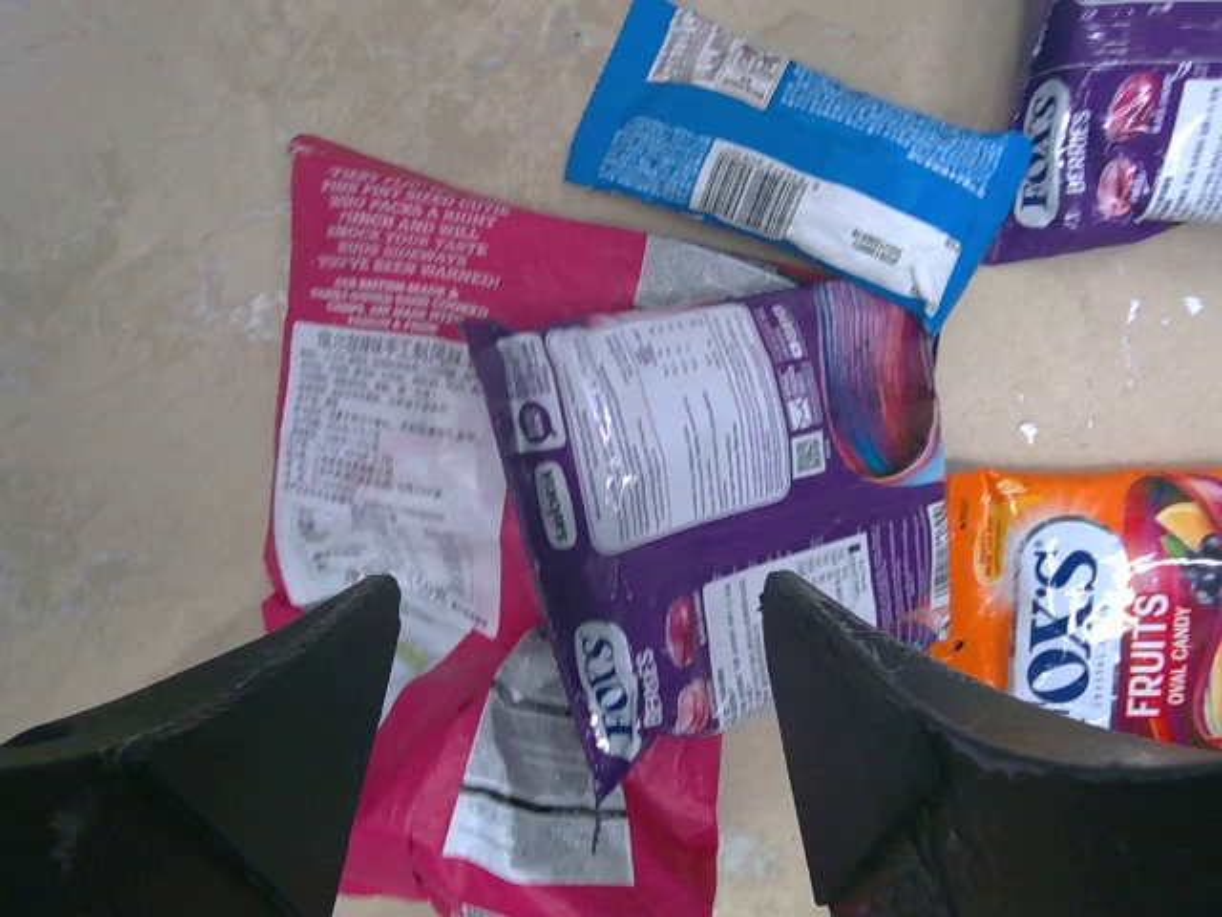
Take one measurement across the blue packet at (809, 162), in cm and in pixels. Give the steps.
Real size ≈ 13.3 cm
Edges: (600, 76), (991, 238)
Size in pixels = √((991 − 600)² + (238 − 76)²) = 423 px
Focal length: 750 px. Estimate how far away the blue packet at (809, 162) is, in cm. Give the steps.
Distance from the camera = focal length × real size / size in pixels = 750 × 13.3 / 423 = 23.6 cm
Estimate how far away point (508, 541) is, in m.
0.212
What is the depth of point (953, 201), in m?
0.217
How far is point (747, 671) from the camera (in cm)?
21.4
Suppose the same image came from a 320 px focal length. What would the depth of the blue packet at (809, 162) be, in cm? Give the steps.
Distance from the camera = focal length × real size / size in pixels = 320 × 13.3 / 423 = 10.1 cm
